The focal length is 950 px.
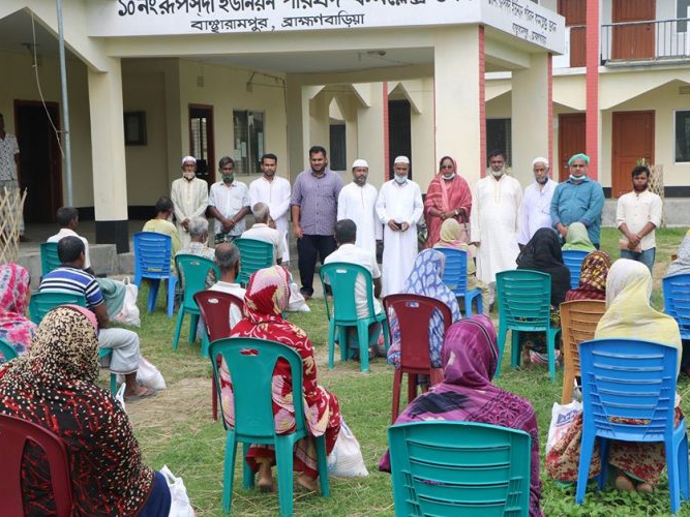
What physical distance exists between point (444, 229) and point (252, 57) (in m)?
6.17

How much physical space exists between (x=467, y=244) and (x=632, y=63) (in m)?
12.4

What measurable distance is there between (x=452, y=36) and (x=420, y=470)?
902 centimetres

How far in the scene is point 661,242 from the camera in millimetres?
16646

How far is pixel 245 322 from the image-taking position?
4429 mm

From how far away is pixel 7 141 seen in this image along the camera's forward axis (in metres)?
11.9

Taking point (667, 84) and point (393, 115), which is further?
point (393, 115)

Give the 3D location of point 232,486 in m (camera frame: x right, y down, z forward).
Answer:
(-0.53, 1.07, 4.45)

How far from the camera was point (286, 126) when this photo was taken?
18619mm

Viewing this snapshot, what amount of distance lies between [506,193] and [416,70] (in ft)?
19.2

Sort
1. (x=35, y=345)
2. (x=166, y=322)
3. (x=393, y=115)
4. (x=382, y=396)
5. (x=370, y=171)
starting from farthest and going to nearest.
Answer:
(x=393, y=115) → (x=370, y=171) → (x=166, y=322) → (x=382, y=396) → (x=35, y=345)

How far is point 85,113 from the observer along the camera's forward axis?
15.7 metres

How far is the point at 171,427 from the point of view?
5938mm

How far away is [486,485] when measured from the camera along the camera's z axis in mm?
2948

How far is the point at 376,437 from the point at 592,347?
1.73 m

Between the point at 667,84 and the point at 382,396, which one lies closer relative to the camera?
the point at 382,396

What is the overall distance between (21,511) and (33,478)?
4.2 inches

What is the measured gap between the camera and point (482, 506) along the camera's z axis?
296cm

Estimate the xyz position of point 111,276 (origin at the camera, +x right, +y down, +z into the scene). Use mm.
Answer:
(-2878, 223, 11733)

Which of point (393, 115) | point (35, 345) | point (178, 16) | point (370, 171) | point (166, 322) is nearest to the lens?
point (35, 345)

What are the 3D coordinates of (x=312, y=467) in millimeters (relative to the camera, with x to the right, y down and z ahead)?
(-153, 1000, 4540)

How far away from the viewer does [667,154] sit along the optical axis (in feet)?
72.7
